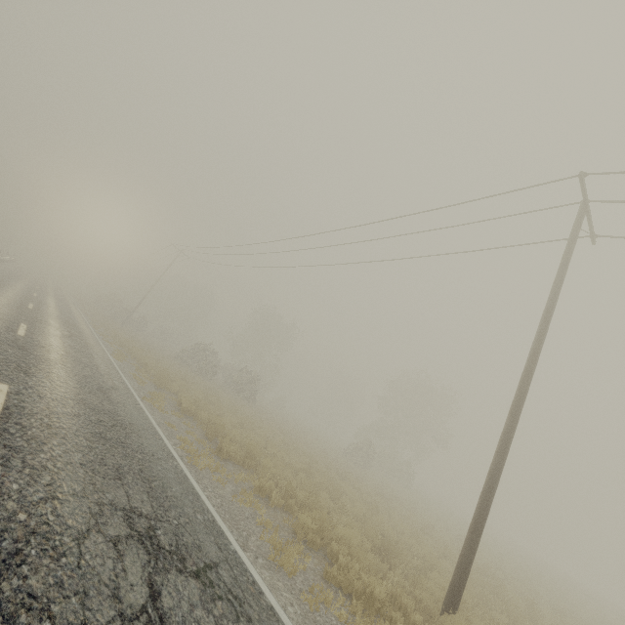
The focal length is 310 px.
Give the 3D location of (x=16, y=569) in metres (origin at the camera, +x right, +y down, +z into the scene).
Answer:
(-2.54, 2.20, 2.68)

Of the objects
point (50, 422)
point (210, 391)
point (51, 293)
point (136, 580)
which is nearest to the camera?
point (136, 580)

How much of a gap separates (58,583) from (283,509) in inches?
264

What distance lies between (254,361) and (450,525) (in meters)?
32.0

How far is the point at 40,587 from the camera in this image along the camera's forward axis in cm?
265

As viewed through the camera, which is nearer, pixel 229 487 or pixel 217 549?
pixel 217 549

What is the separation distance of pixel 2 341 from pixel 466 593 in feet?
46.3

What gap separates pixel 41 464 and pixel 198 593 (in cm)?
271

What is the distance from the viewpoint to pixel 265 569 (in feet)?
17.2

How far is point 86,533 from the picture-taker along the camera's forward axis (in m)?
3.50

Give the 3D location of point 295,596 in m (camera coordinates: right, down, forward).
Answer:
(-0.27, 4.55, 5.01)

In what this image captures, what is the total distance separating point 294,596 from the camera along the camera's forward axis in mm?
4988

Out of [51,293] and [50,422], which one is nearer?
[50,422]

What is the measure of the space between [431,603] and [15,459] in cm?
837

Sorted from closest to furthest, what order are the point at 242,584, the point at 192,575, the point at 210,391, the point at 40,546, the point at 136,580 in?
the point at 40,546 < the point at 136,580 < the point at 192,575 < the point at 242,584 < the point at 210,391

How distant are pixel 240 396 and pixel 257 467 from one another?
763 inches

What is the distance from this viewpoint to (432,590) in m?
7.74

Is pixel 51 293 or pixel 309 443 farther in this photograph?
pixel 51 293

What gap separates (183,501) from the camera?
5.52 metres

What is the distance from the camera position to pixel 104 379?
10406mm
